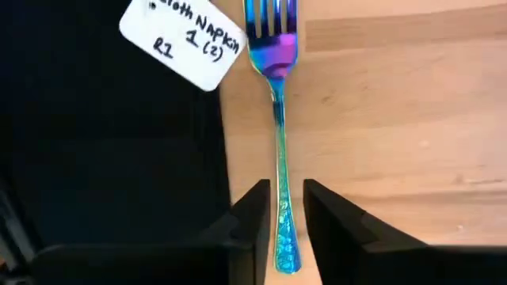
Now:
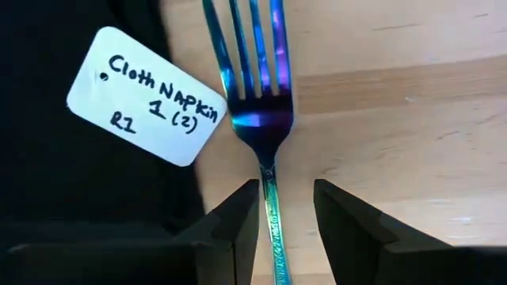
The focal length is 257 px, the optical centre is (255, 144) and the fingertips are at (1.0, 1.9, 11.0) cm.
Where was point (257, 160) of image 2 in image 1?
[269, 88]
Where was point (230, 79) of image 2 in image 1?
[250, 19]
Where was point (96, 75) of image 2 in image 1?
[146, 4]
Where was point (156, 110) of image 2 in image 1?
[191, 39]
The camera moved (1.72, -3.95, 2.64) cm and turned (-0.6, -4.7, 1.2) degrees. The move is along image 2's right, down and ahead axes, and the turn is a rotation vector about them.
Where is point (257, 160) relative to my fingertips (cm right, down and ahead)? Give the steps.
Same point in image 1: (269, 88)
Lens distortion: small
Without the rotation = (269, 88) rotated by (0.6, 4.7, -1.2) degrees = (289, 84)
Parallax in y = 84 - 160 = -76 px
Pixels from centre = 84 - 144 = -60 px
Depth = (focal length * move down - pixels from centre * move ahead) / parallax = (257 * (-3.95) - (-60) * 2.64) / (-76) = (-1015.15 - (-158.4)) / (-76) = -856.75 / (-76) = 11.3 cm
Right of the camera = (x - centre x) * depth / focal length = (257 - 255) * 11.3 / 257 = 0.1 cm
Down from the camera = (y - centre y) * depth / focal length = (160 - 144) * 11.3 / 257 = 0.7 cm
Offset = (right, down, depth) - fingertips = (0.1, 0.7, 11.3) - (1.0, 1.9, 11.0) = (-0.9, -1.2, 0.3) cm
Between the fingers? maybe
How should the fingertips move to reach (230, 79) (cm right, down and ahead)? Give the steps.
Same point in image 1: (250, 19)
Lens distortion: small
Without the rotation = (250, 19) rotated by (0.6, 4.7, -1.2) degrees = (268, 15)
Parallax in y = 15 - 79 = -64 px
Pixels from centre = 15 - 144 = -129 px
Depth = (focal length * move down - pixels from centre * move ahead) / parallax = (257 * (-3.95) - (-129) * 2.64) / (-64) = (-1015.15 - (-340.56)) / (-64) = -674.59 / (-64) = 10.5 cm
Right of the camera = (x - centre x) * depth / focal length = (230 - 255) * 10.5 / 257 = -1.0 cm
Down from the camera = (y - centre y) * depth / focal length = (79 - 144) * 10.5 / 257 = -2.7 cm
Offset = (right, down, depth) - fingertips = (-1.0, -2.7, 10.5) - (1.0, 1.9, 11.0) = (-2.0, -4.6, -0.5) cm
Between the fingers? no
